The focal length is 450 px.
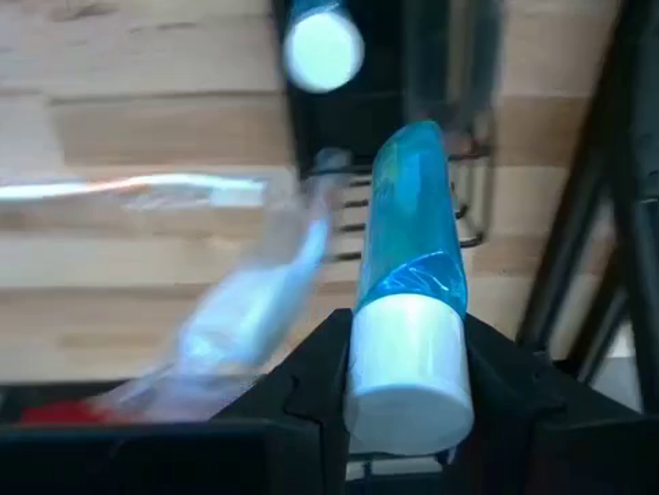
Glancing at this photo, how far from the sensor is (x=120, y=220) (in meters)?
0.28

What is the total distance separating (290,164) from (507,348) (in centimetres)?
20.3

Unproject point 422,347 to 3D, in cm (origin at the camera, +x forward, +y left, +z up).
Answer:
(7.6, -1.6, -1.7)

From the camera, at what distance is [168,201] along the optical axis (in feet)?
0.90

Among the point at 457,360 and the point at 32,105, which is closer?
the point at 457,360

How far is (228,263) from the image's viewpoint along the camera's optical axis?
30.2cm

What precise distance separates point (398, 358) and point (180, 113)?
0.702 feet

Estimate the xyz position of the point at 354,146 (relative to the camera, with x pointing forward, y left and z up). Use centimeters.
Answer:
(23.8, -1.4, 5.4)

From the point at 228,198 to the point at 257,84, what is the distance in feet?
0.23

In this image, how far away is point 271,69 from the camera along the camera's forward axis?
23.2cm

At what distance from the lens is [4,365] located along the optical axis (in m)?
0.35

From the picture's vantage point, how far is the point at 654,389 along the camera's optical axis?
20.0 centimetres

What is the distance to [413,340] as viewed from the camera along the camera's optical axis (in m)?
0.08

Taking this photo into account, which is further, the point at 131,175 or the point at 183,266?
the point at 183,266

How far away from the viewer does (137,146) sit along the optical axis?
0.26 metres

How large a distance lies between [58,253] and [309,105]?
0.19 metres

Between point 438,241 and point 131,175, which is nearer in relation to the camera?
point 438,241

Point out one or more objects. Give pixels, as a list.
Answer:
- black wire-mesh holder (320,127)
